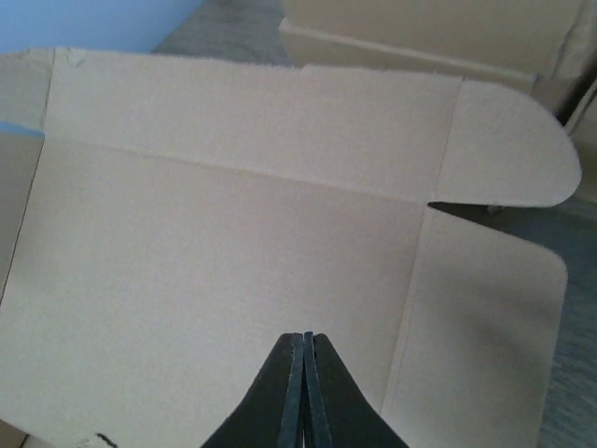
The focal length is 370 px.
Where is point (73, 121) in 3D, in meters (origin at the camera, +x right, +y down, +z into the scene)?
(-0.150, -0.069, 0.243)

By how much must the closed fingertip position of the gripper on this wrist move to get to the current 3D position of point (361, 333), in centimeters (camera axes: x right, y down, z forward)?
(3.0, 1.9, 8.3)

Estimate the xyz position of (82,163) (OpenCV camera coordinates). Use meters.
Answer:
(-0.141, -0.040, 0.237)

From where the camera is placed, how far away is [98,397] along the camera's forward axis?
20.8cm

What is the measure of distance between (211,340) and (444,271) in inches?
4.94

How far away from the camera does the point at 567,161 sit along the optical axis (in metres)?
0.156

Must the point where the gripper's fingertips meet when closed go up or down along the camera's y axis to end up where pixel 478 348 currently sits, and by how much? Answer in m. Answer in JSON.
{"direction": "down", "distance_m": 0.021}

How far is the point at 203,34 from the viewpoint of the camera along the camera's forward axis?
0.548 m

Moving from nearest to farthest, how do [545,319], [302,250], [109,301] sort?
[545,319] → [302,250] → [109,301]

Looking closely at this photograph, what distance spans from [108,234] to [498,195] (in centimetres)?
21.9

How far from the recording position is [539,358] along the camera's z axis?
0.152 meters

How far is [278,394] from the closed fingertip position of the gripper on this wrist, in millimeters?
32

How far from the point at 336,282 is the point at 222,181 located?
0.086 meters

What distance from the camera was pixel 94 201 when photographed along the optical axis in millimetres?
232

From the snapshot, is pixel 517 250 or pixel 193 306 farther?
pixel 193 306

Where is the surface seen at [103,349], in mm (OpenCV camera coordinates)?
(-114, 74, 213)

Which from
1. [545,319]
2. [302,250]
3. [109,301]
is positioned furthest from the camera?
[109,301]

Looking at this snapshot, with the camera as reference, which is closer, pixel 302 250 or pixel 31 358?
pixel 302 250

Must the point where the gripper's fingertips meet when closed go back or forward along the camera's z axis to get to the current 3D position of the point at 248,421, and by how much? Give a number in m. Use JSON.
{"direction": "back", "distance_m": 0.039}

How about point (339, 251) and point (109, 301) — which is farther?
point (109, 301)

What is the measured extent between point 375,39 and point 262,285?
167 mm

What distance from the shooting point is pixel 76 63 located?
24.2 centimetres

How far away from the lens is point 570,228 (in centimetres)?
26.2

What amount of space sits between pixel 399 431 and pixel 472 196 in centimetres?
11.5

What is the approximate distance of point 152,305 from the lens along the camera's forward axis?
209mm

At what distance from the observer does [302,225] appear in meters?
0.193

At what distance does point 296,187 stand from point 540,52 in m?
0.135
